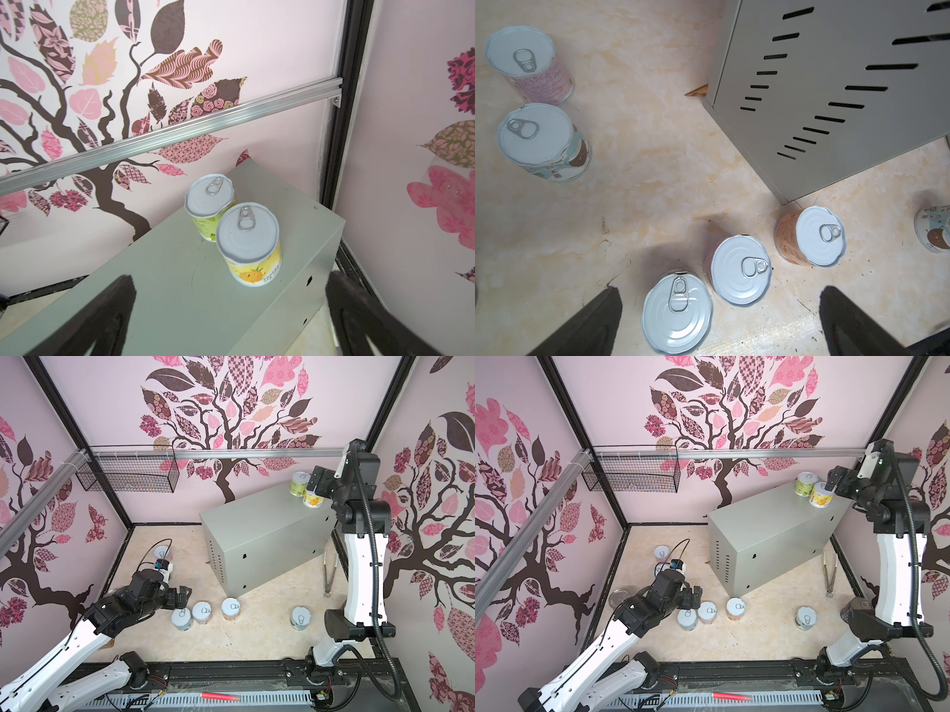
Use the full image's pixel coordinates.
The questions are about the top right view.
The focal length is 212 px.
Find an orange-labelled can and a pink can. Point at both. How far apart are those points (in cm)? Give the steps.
Orange-labelled can: at (815, 235), depth ~ 27.7 cm
Pink can: at (526, 62), depth ~ 26.4 cm
Offset across the image ~ 42.1 cm
Depth offset = 27.7 - 26.4 = 1.3 cm
Straight-line distance = sqrt(offset across the image**2 + depth offset**2) = sqrt(42.1**2 + 1.3**2) = 42.1 cm
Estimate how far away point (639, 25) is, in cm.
38.8
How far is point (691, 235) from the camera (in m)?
0.305
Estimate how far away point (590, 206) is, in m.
0.288
